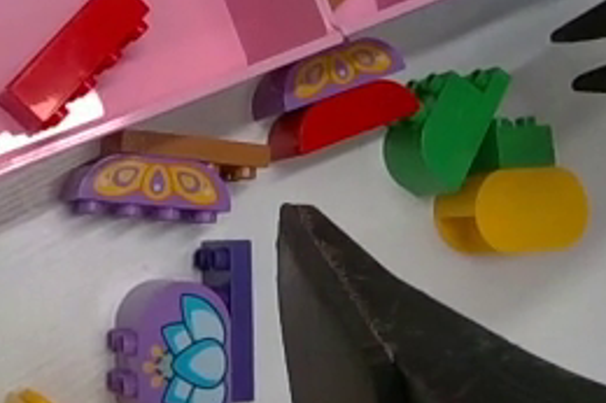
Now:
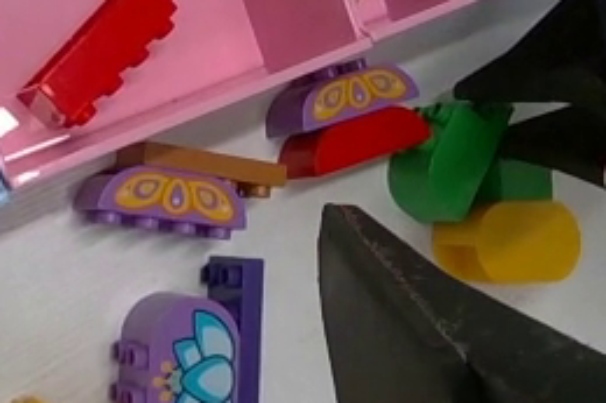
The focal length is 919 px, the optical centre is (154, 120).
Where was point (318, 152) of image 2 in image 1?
[302, 130]
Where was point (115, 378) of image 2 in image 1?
[111, 366]
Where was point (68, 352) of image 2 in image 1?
[62, 345]
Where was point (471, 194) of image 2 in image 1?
[467, 165]
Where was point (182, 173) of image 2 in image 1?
[163, 159]
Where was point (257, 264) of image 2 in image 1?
[244, 246]
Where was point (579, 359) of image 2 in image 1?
on the gripper
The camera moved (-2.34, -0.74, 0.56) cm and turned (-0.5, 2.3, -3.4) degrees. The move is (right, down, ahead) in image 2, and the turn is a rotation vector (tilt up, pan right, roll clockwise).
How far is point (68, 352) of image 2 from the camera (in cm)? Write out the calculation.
Match in image 1: (62, 345)
Lens distortion: small
With the camera's turn undone = (62, 345) rotated by (0.5, -2.3, 3.4) degrees = (12, 331)
Parallax in x = 12 − 68 = -56 px
Pixels from centre = 12 − 154 = -142 px
Depth = (focal length × move right − pixels from centre × move ahead) / parallax = (919 × (-2.34) − (-142) × 0.56) / (-56) = (-2150.46 − (-79.52)) / (-56) = -2070.94 / (-56) = 37.0 cm
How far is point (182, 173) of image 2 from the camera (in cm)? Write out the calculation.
Match in image 1: (163, 159)
Lens distortion: small
With the camera's turn undone = (163, 159) rotated by (0.5, -2.3, 3.4) degrees = (124, 150)
Parallax in x = 124 − 182 = -58 px
Pixels from centre = 124 − 154 = -30 px
Depth = (focal length × move right − pixels from centre × move ahead) / parallax = (919 × (-2.34) − (-30) × 0.56) / (-58) = (-2150.46 − (-16.8)) / (-58) = -2133.66 / (-58) = 36.8 cm
